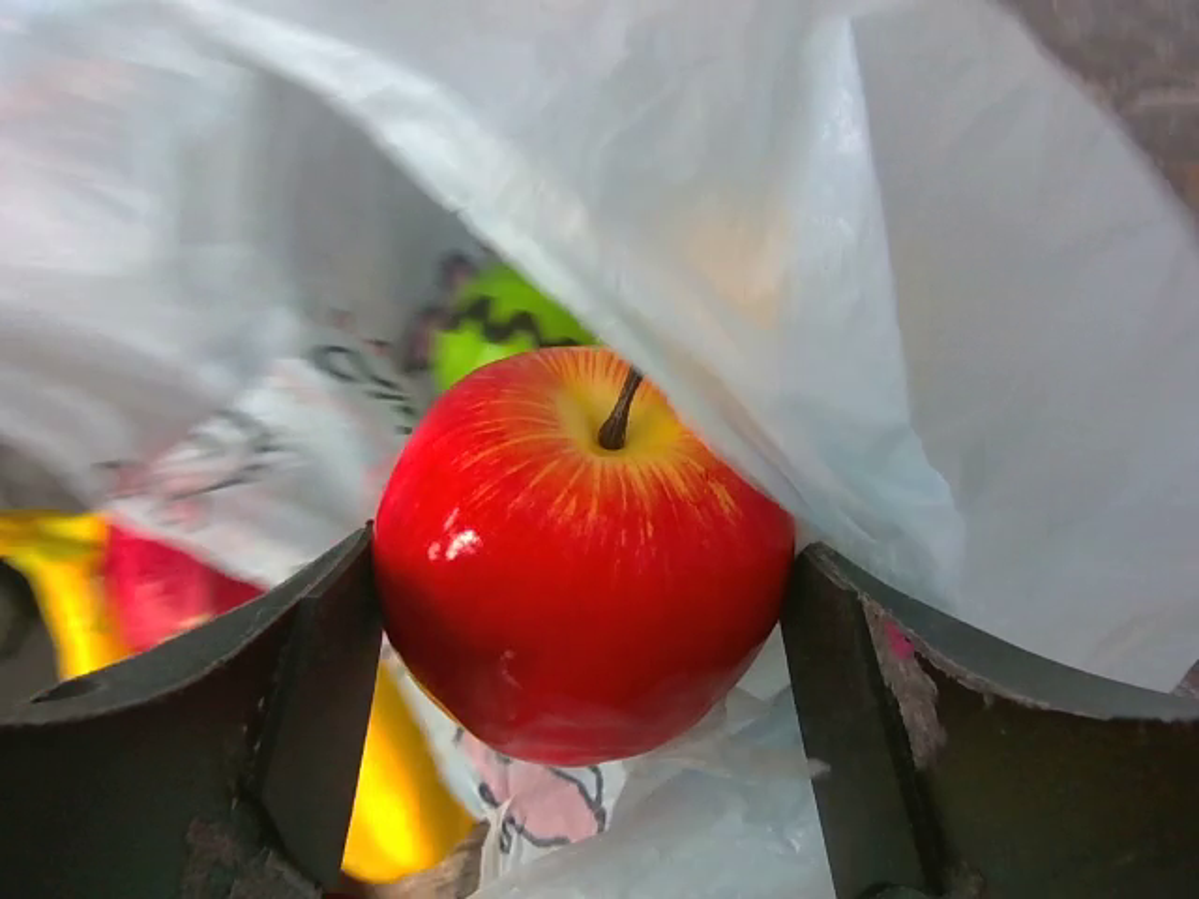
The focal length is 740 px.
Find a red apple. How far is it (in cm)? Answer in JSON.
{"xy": [581, 544], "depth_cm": 11.2}
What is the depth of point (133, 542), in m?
0.311
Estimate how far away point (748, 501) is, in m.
0.123
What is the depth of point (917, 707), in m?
0.087
